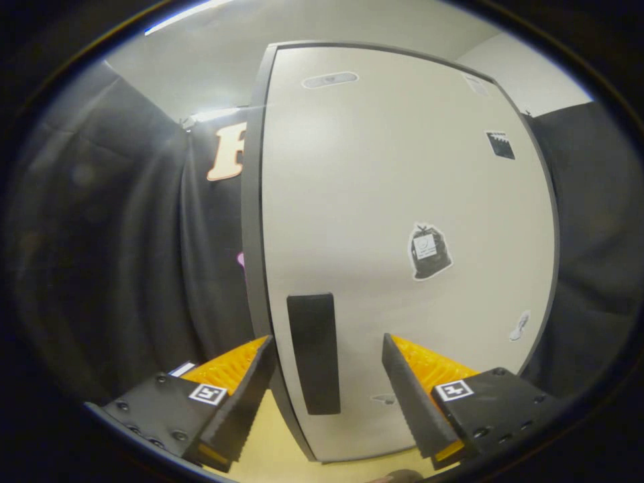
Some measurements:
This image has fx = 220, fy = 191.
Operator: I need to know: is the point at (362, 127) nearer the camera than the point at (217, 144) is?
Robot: yes
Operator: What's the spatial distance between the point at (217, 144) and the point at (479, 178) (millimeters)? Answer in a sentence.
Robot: The direct distance between the point at (217, 144) and the point at (479, 178) works out to 1073 mm.
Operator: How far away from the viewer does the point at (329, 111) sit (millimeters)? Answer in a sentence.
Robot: The point at (329, 111) appears at a camera distance of 162 mm.
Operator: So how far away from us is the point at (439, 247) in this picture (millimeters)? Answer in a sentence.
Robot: The point at (439, 247) is at a depth of 154 mm.
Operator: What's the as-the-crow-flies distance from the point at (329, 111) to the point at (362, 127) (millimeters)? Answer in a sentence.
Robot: The real-world distance between the point at (329, 111) and the point at (362, 127) is approximately 36 mm.
